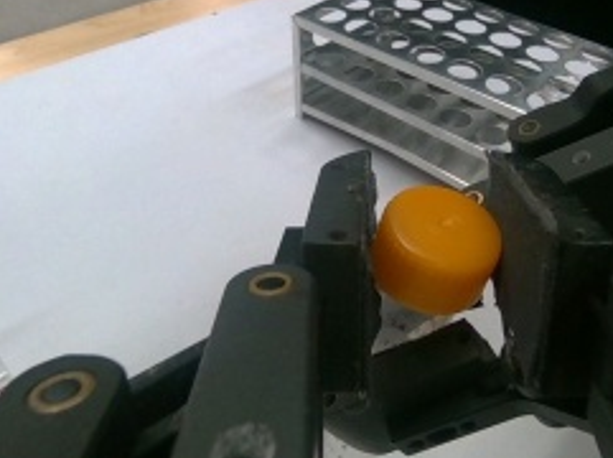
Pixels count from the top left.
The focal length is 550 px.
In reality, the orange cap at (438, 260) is 2.0 cm wide.
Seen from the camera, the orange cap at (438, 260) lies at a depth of 8.8 cm.
